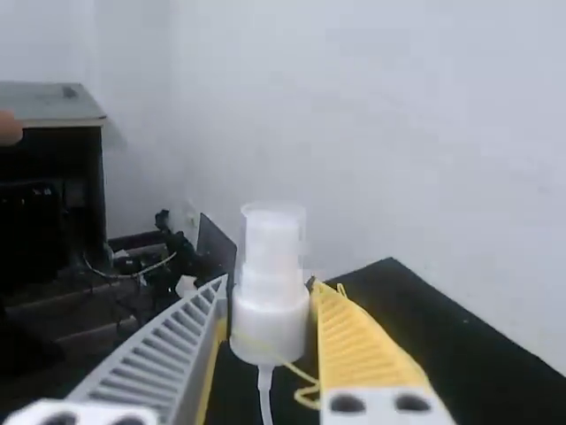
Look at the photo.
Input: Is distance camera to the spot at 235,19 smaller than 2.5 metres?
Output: yes
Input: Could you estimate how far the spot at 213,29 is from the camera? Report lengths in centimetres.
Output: 120.7 centimetres
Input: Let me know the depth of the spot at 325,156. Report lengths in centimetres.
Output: 92.9 centimetres
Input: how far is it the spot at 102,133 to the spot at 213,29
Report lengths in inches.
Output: 31.4 inches
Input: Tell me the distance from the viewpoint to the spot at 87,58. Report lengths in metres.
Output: 1.768 metres
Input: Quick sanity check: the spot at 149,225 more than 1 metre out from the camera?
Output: yes
